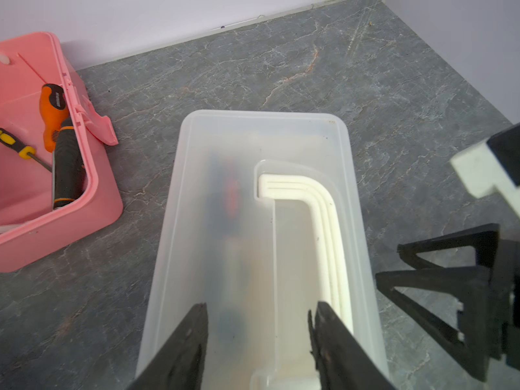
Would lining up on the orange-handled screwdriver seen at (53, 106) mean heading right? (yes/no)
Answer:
No.
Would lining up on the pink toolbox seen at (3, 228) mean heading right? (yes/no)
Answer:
No.
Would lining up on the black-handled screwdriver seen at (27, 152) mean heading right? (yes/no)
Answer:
No.
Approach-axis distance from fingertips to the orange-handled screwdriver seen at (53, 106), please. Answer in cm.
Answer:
25.8 cm.
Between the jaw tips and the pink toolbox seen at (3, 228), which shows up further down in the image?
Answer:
The jaw tips.
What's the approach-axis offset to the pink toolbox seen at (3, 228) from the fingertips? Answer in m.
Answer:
0.098 m.
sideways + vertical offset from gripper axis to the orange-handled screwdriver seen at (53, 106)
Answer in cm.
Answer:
Left 28.1 cm and up 5.1 cm.
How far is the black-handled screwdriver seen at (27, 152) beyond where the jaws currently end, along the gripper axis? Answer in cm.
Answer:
22.3 cm.
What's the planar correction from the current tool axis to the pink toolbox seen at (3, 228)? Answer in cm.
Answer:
Left 22.6 cm and down 2.7 cm.
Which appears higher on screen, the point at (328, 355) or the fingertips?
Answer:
The fingertips.
